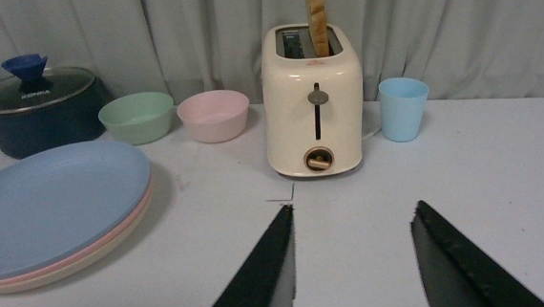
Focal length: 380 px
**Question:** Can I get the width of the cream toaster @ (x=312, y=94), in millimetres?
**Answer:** The real-world width of the cream toaster @ (x=312, y=94) is close to 126 millimetres.

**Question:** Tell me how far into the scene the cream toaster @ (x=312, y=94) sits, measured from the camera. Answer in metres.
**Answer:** The cream toaster @ (x=312, y=94) sits 0.442 metres from the camera.

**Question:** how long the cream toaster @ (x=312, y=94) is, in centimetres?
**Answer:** In real life, the cream toaster @ (x=312, y=94) is about 19.9 centimetres long.

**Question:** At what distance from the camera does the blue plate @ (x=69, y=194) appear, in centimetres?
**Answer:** The range from the camera to the blue plate @ (x=69, y=194) is 50.1 centimetres.

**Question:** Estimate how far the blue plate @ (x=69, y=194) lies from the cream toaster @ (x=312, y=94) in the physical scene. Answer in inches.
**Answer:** The direct distance between the cream toaster @ (x=312, y=94) and the blue plate @ (x=69, y=194) works out to 13.9 inches.

